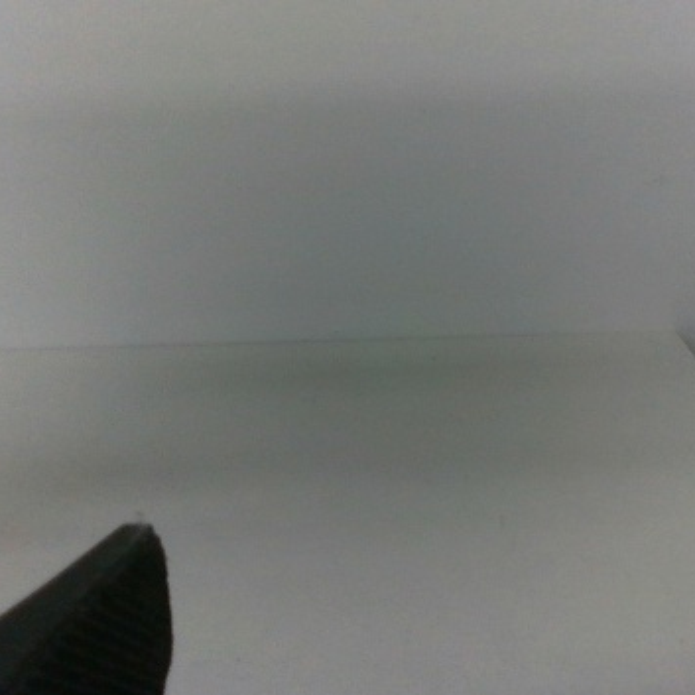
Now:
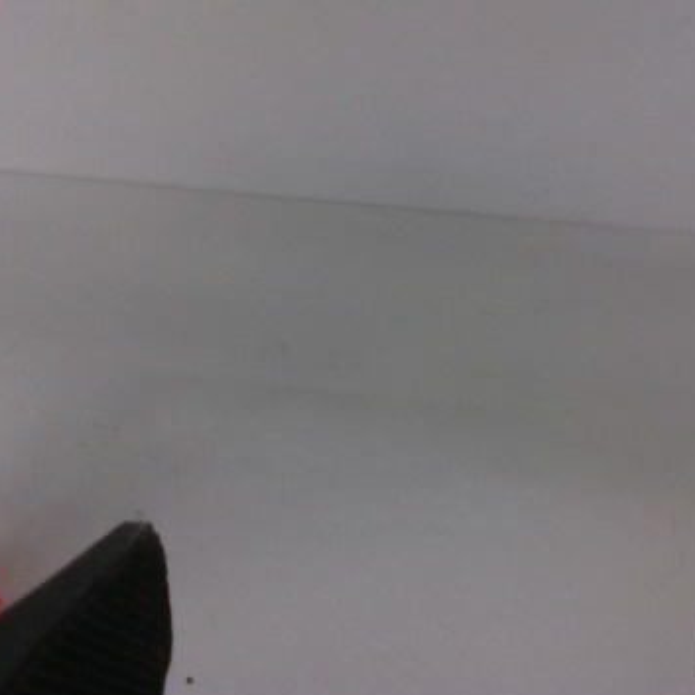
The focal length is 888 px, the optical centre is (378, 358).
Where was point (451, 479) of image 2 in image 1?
[265, 518]
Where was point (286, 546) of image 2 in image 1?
hidden
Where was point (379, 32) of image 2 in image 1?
[175, 168]
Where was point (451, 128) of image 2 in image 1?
[252, 255]
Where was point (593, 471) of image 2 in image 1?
[407, 495]
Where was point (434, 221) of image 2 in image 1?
[246, 349]
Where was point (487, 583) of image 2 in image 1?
[304, 589]
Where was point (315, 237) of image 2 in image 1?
[130, 369]
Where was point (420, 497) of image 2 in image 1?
[232, 534]
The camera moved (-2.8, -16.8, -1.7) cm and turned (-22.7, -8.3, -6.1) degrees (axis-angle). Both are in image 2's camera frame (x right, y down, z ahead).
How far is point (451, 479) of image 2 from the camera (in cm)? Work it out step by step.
Same point in image 1: (265, 518)
Lens distortion: small
Without the rotation = (265, 518) rotated by (22.7, 8.3, 6.1) degrees = (398, 155)
Disparity in y = 155 - 479 = -324 px
Pixels from centre = 155 - 358 = -203 px
Depth = (focal length * move down - pixels from centre * move ahead) / disparity = (888 * (-16.8) - (-203) * (-1.7)) / (-324) = (-14918.4 - 345.1) / (-324) = -15263.5 / (-324) = 47.1 cm
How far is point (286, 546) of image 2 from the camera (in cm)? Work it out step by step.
Same point in image 1: hidden, so can't triangulate
Estimated depth: about 44.6 cm
